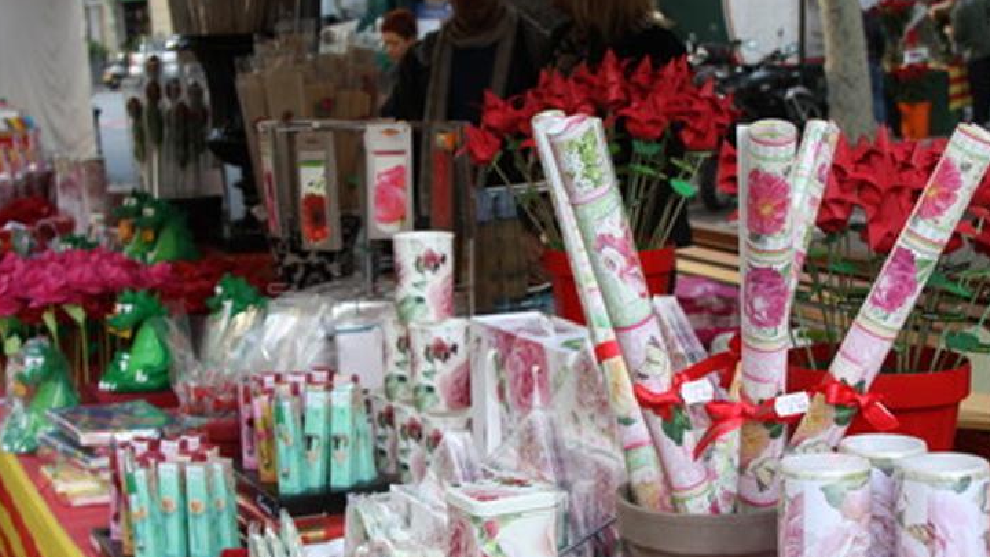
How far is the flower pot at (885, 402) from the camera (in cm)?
176.9
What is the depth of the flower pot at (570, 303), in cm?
250.6
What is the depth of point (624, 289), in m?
1.605
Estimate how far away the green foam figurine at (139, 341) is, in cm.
370.7
